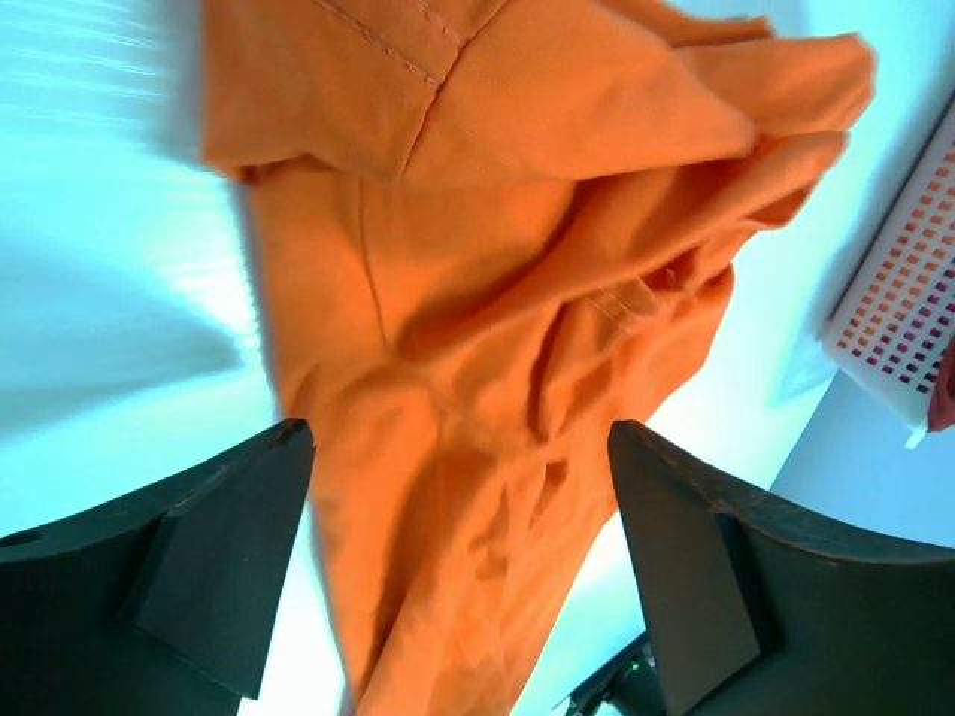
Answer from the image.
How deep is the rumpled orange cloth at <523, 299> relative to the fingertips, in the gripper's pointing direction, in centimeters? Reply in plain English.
Along the tool axis, the rumpled orange cloth at <523, 299> sits beyond the tool tip by 4.2 cm.
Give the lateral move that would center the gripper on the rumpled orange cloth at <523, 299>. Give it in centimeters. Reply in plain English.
The horizontal offset in the image from the tool tip to the rumpled orange cloth at <523, 299> is 1.8 cm to the right.
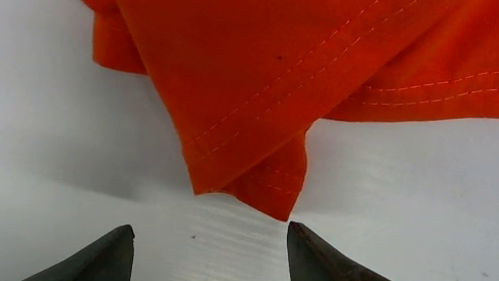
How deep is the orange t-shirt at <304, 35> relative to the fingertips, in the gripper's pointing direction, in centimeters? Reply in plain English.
Along the tool axis, the orange t-shirt at <304, 35> sits beyond the tool tip by 1.5 cm.
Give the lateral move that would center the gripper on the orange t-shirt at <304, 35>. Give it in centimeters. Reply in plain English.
The horizontal offset in the image from the tool tip to the orange t-shirt at <304, 35> is 2.6 cm to the right.
